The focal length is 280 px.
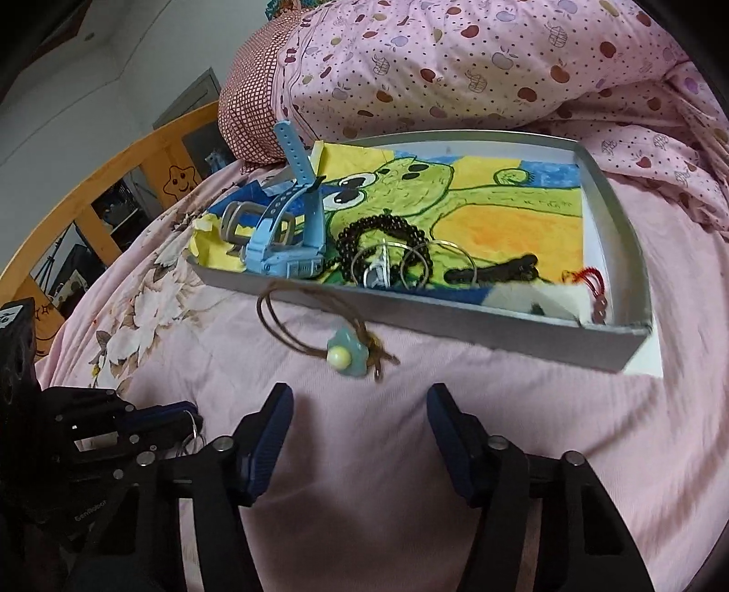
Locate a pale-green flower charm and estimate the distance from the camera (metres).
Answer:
(346, 355), 0.130 metres

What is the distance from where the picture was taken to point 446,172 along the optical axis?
25.0 centimetres

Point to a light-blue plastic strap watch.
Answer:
(292, 237)

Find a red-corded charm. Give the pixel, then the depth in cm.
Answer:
(597, 287), 11.8 cm

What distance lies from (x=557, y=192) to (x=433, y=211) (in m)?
0.12

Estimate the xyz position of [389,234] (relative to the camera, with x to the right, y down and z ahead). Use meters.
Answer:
(0.023, -0.062, 0.205)

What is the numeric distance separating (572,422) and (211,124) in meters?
0.83

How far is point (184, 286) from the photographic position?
266 millimetres

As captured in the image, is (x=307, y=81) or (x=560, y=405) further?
(x=307, y=81)

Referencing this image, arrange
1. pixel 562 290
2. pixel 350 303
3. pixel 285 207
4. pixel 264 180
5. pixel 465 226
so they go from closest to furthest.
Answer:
pixel 562 290
pixel 350 303
pixel 285 207
pixel 465 226
pixel 264 180

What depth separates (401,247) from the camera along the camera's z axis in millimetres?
187

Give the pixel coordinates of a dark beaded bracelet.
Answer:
[387,242]

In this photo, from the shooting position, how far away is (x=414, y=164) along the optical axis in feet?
0.94

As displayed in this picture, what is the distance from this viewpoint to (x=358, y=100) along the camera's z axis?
265 millimetres

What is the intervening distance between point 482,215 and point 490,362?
128mm

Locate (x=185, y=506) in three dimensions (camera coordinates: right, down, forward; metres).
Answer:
(-0.098, 0.106, 0.107)

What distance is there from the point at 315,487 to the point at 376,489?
0.089ft

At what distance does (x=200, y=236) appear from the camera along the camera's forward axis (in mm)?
249

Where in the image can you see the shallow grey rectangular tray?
(479, 328)

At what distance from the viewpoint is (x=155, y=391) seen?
0.559 ft

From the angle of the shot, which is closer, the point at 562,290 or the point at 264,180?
the point at 562,290

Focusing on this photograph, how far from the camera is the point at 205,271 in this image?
22.3 centimetres
